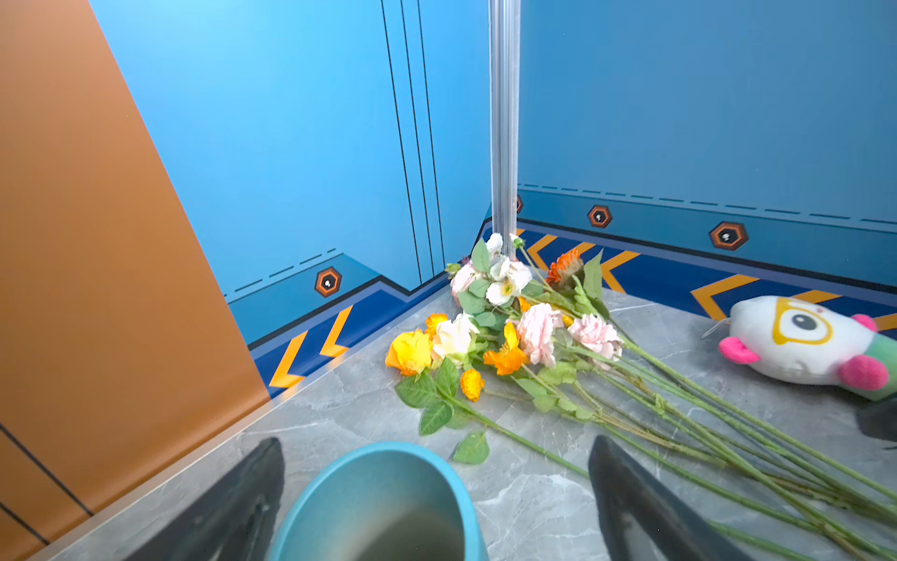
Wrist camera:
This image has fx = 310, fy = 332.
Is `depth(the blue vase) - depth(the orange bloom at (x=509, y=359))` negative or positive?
Negative
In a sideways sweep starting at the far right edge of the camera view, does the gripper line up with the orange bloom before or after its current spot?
Before
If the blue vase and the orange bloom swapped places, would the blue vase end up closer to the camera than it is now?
No
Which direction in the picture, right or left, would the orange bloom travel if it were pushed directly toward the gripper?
Left
